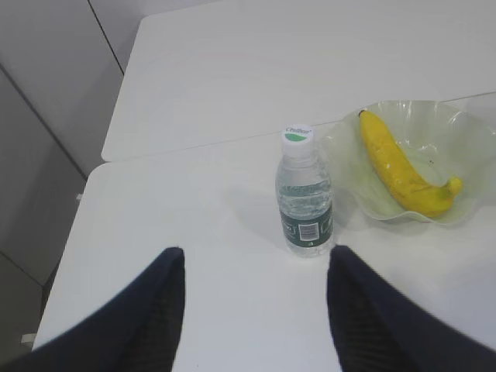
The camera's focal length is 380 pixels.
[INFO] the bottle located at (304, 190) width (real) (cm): 5.6
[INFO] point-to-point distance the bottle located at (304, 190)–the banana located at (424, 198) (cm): 15.0
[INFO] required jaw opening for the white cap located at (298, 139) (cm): 2.8
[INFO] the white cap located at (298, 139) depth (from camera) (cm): 34.0
